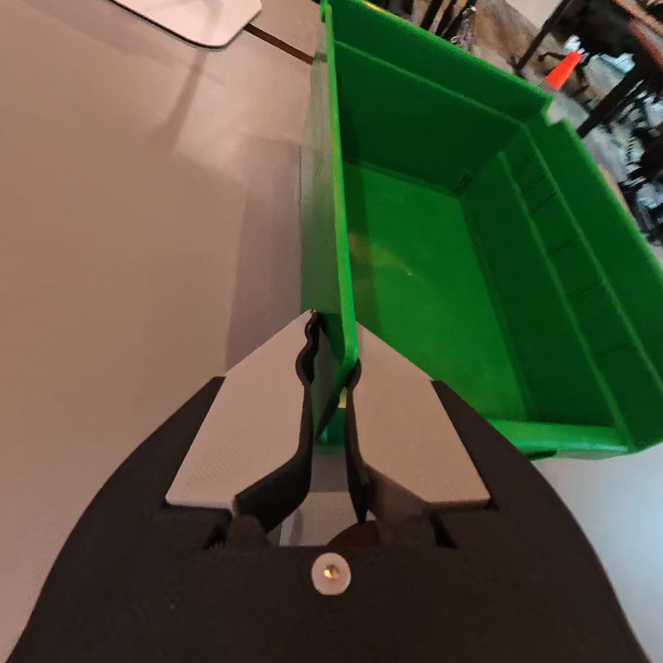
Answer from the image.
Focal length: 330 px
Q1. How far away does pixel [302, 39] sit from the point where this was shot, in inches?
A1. Roughly 16.4 inches from the viewpoint.

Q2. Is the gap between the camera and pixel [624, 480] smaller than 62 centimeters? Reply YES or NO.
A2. YES

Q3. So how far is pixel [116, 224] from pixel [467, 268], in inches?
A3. About 10.4 inches apart.

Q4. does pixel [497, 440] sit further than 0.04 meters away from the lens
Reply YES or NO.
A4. YES

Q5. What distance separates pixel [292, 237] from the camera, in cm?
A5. Roughly 25.2 centimeters from the viewpoint.

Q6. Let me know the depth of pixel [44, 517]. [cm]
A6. Somewhere near 12.8 centimeters.

